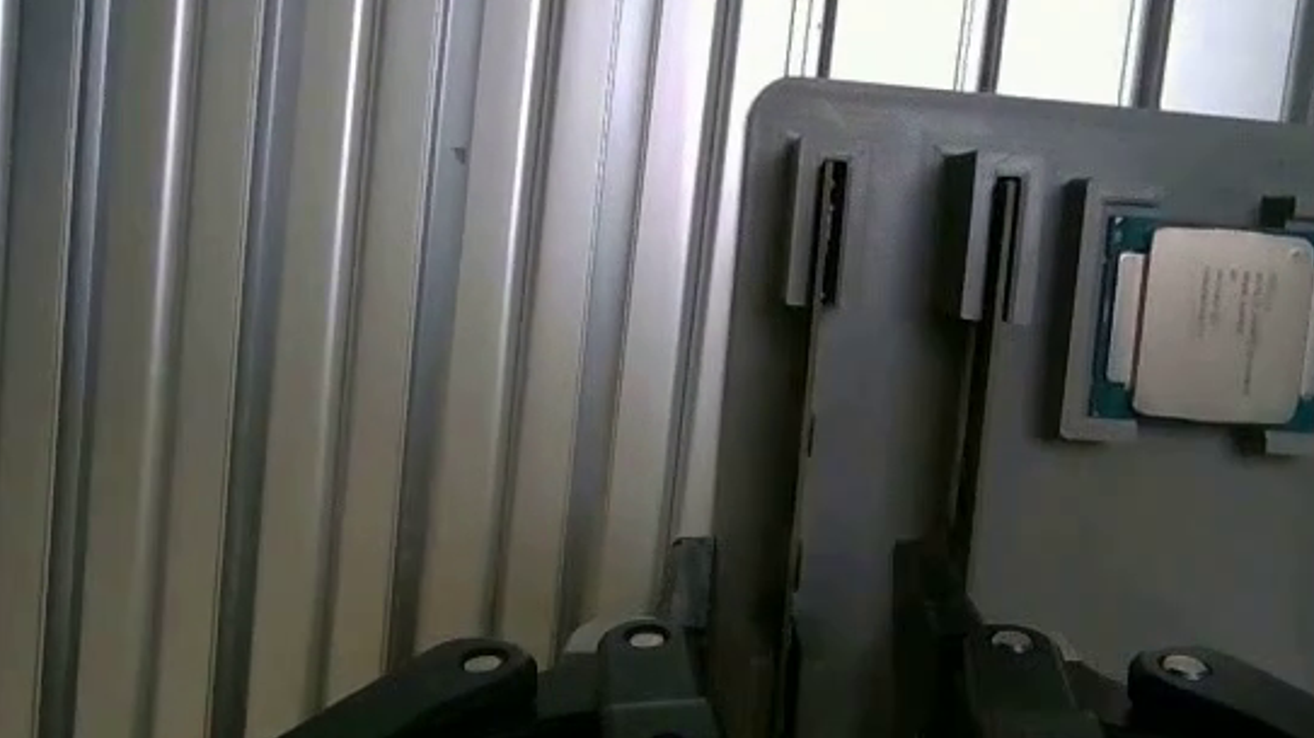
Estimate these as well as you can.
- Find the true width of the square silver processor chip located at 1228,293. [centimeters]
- For the square silver processor chip located at 1228,293, the width is 3.8 cm.
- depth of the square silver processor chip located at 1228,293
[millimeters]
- The estimated depth of the square silver processor chip located at 1228,293 from the camera is 209 mm.
